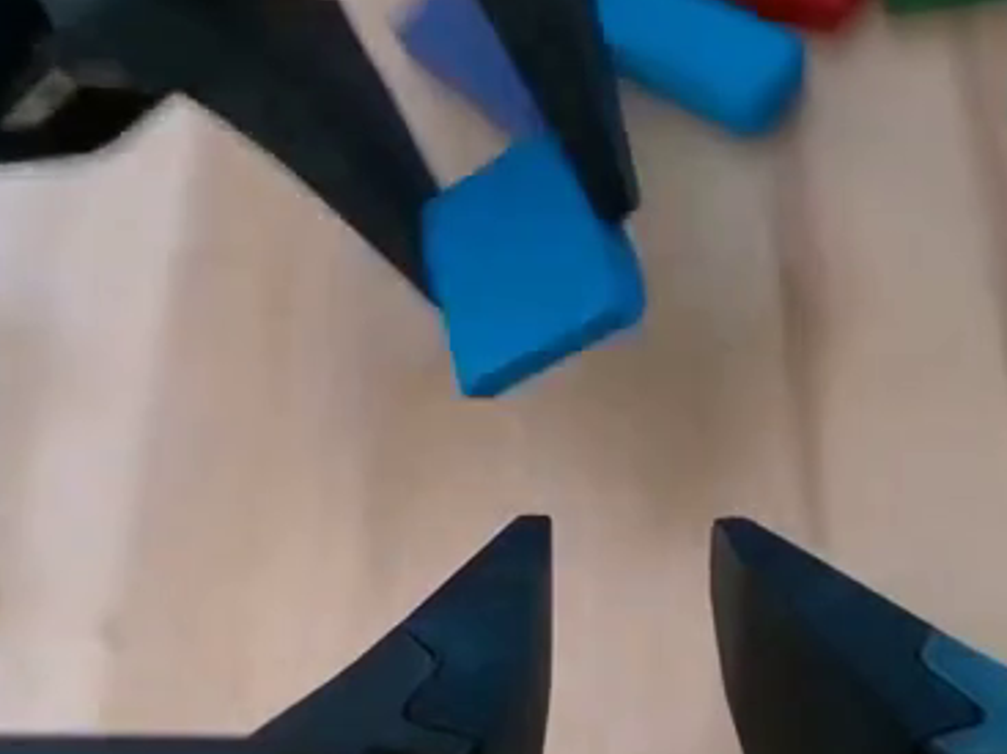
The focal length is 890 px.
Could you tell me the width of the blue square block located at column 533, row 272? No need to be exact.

3 cm

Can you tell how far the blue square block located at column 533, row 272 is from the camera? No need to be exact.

14 cm

